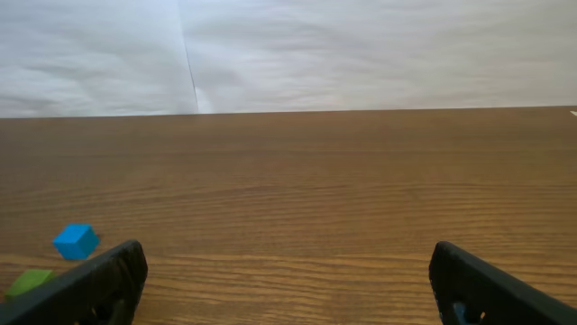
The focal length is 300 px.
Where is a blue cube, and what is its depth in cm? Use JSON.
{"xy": [77, 239], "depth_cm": 30.9}
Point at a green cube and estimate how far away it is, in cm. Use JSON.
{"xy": [34, 276], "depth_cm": 26.6}
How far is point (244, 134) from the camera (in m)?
0.56
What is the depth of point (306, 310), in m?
0.26
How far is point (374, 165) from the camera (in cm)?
44.9
